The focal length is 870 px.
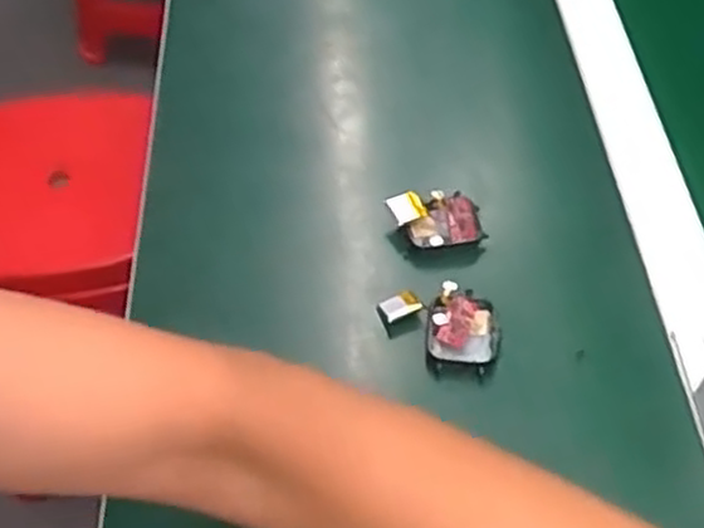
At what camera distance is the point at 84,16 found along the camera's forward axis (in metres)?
1.68

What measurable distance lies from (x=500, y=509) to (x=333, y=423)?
65 mm

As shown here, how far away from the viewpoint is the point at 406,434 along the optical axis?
1.020 feet

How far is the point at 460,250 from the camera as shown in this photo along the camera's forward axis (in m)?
0.52

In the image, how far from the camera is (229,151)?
0.58 m

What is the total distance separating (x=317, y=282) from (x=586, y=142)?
1.060ft

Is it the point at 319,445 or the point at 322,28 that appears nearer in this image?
the point at 319,445

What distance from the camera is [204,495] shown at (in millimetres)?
317

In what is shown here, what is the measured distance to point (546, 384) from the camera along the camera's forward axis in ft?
2.79

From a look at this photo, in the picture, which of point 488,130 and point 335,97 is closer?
point 335,97

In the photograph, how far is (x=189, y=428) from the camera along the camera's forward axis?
11.87 inches

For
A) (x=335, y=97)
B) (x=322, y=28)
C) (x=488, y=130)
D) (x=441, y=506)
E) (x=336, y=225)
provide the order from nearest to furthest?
1. (x=441, y=506)
2. (x=336, y=225)
3. (x=335, y=97)
4. (x=322, y=28)
5. (x=488, y=130)

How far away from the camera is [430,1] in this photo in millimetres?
659

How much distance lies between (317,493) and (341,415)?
2.9 cm

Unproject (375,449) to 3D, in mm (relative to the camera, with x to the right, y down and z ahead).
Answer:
(8, 65, 306)

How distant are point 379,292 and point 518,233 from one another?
330mm

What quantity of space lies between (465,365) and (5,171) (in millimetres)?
715

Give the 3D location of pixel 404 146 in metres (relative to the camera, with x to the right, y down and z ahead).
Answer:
(0.044, -0.099, 0.735)

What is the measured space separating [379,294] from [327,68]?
20.8 centimetres

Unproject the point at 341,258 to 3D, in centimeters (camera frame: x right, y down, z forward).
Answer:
(-0.6, -0.3, 51.8)

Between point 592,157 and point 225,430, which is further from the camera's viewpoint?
point 592,157

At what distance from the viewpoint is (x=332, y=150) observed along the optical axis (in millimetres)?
572

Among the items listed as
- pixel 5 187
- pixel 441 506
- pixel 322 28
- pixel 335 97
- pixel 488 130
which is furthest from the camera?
pixel 5 187
